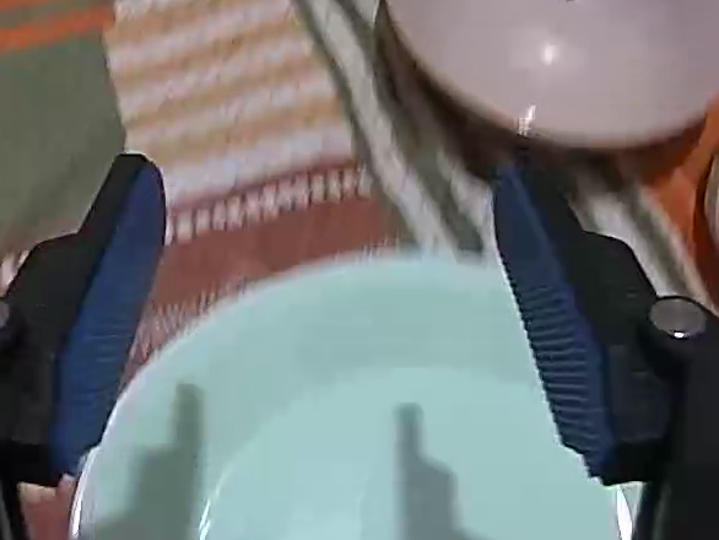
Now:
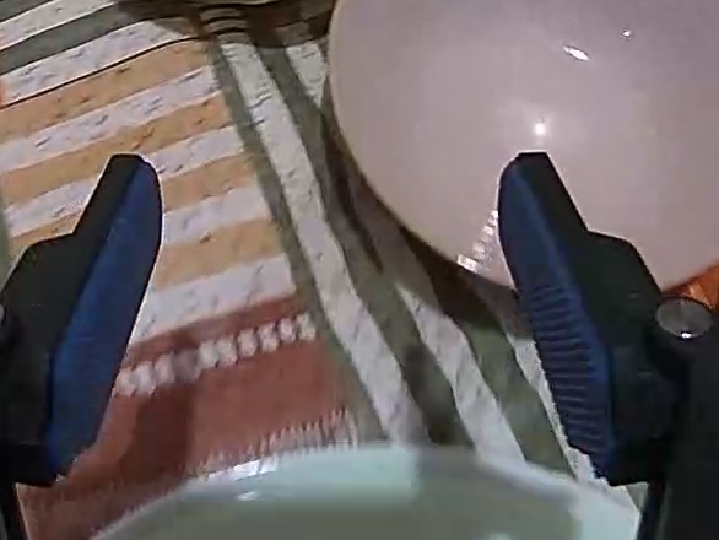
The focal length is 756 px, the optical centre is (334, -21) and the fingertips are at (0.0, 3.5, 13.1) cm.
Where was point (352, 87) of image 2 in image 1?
out of view
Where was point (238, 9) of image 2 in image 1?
out of view
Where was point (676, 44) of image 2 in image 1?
out of view
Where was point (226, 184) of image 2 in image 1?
[302, 73]
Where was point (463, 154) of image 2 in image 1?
[489, 67]
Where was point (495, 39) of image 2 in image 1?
out of view
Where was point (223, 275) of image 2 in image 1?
[298, 139]
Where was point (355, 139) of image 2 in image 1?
[406, 33]
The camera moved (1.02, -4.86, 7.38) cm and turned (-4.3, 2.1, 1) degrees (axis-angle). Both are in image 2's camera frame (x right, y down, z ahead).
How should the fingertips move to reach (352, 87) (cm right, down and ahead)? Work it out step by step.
Same point in image 1: out of view, so can't triangulate
Estimated depth: about 22.5 cm
Right of the camera = (x - centre x) * depth / focal length = (352 - 334) * 22.5 / 756 = 0.5 cm
Down from the camera = (y - centre y) * depth / focal length = (87 - (-21)) * 22.5 / 756 = 3.2 cm
Offset = (right, down, depth) - fingertips = (0.5, 3.2, 22.5) - (0.0, 3.5, 13.1) = (0.5, -0.3, 9.4) cm
Between the fingers? no
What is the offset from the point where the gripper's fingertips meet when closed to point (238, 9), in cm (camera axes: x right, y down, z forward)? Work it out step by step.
Same point in image 1: out of view, so can't triangulate
Estimated depth: about 28.3 cm
Right of the camera = (x - centre x) * depth / focal length = (238 - 334) * 28.3 / 756 = -3.6 cm
Down from the camera = (y - centre y) * depth / focal length = (9 - (-21)) * 28.3 / 756 = 1.1 cm
Offset = (right, down, depth) - fingertips = (-3.6, 1.1, 28.3) - (0.0, 3.5, 13.1) = (-3.6, -2.4, 15.2) cm
Between the fingers? no
